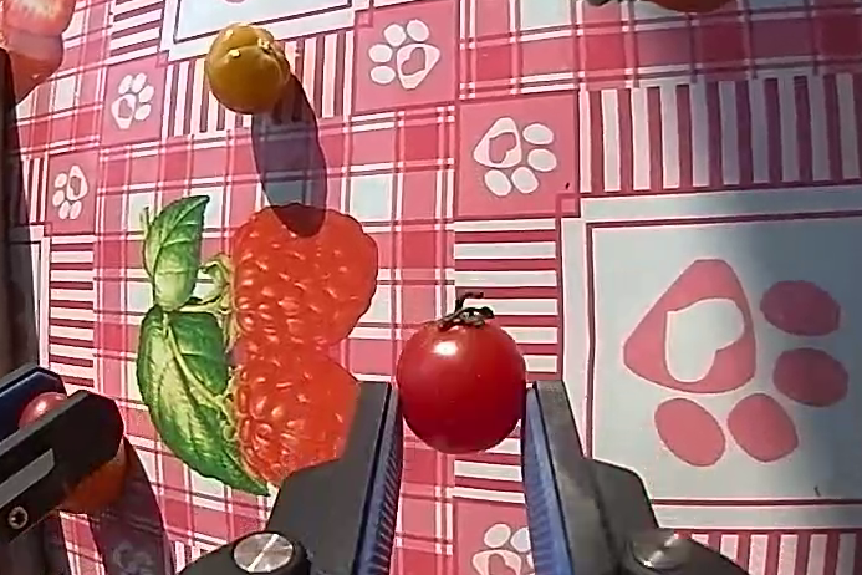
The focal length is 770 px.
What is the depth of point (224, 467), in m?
0.198
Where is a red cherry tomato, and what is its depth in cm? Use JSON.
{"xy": [458, 377], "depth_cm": 11.4}
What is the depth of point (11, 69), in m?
0.257
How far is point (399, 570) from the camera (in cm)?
17.4
